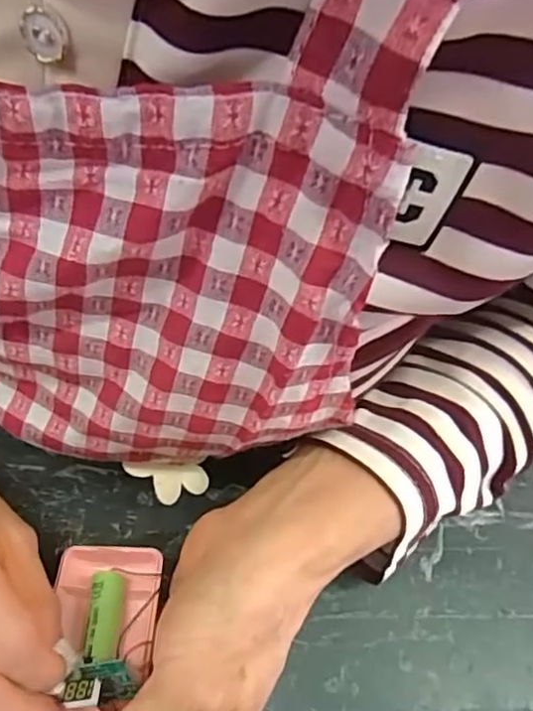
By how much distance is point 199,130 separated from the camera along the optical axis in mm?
158

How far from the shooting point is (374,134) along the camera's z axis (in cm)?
15.0

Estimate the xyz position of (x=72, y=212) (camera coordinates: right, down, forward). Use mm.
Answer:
(-54, -39, 178)

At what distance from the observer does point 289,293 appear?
181 millimetres

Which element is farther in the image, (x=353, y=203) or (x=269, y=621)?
(x=269, y=621)

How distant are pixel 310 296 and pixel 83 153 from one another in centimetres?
6.9

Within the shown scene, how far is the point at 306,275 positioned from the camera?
0.174 m

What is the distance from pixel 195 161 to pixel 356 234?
0.044 m

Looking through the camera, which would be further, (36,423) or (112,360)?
(36,423)

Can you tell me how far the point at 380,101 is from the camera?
0.144 m

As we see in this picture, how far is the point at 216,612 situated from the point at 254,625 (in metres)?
0.013

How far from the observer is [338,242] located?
172 millimetres

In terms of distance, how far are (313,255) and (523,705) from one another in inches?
9.03

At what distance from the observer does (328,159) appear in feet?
0.515

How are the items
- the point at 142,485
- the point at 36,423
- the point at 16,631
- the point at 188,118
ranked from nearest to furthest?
the point at 188,118 → the point at 16,631 → the point at 36,423 → the point at 142,485

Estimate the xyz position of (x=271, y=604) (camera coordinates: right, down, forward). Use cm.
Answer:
(0.2, 8.0, 19.6)

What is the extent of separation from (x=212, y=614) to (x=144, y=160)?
133 mm

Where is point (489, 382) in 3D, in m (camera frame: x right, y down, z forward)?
(0.086, 0.014, 0.271)

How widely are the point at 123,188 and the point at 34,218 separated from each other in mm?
30

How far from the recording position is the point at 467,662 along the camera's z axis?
280 mm

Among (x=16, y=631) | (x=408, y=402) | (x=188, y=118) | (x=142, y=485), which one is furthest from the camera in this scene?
(x=142, y=485)

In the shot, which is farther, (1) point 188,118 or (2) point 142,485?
(2) point 142,485

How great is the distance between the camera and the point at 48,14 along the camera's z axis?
0.157 meters
